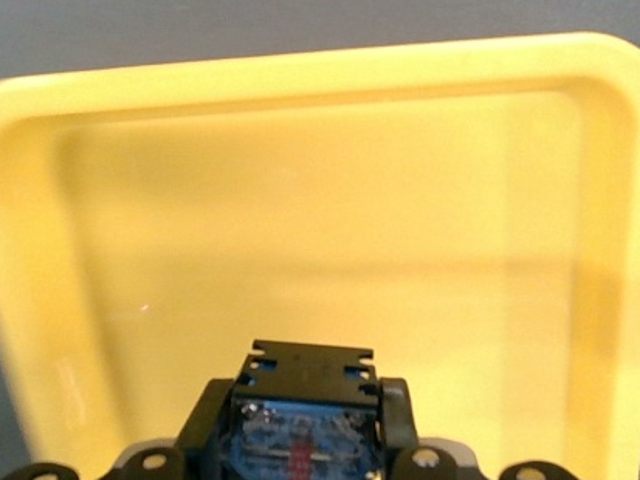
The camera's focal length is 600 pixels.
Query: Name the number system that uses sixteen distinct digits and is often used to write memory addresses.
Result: Hexadecimal
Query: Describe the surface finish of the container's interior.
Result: Smooth and plain, slightly shiny
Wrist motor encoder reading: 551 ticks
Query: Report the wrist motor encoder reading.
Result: 551 ticks
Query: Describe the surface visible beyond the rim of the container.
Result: A plain dark grey surface
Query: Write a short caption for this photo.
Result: Robot gripper over an empty yellow tray
Query: How far does the camera sit from the surface at x=82, y=256? Answer in meters.
Result: 0.263
Query: If you measured from the camera, how much farther would the surface at x=116, y=319 be than the tray at pixel x=298, y=92? Answer in meters.
Result: 0.070
